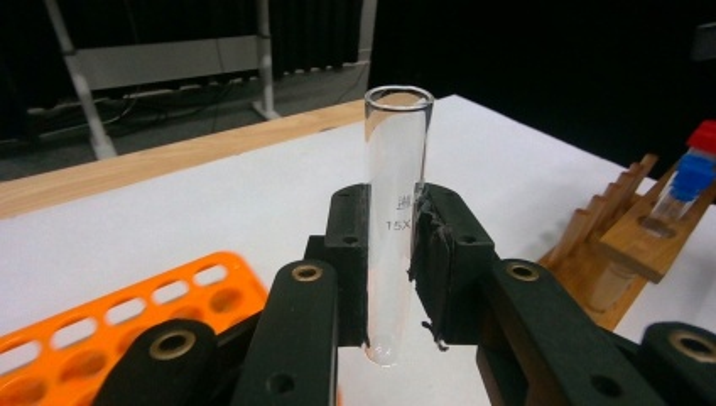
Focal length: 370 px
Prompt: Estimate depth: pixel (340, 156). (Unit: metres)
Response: Maybe 0.432 metres.

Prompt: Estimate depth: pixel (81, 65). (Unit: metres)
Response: Maybe 1.353 metres.

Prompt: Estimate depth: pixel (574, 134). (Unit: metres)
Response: Maybe 0.934 metres.

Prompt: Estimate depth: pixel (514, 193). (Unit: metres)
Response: Maybe 0.405 metres.

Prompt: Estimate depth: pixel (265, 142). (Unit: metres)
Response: Maybe 0.482 metres.

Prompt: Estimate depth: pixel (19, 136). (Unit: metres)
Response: Maybe 1.308 metres.

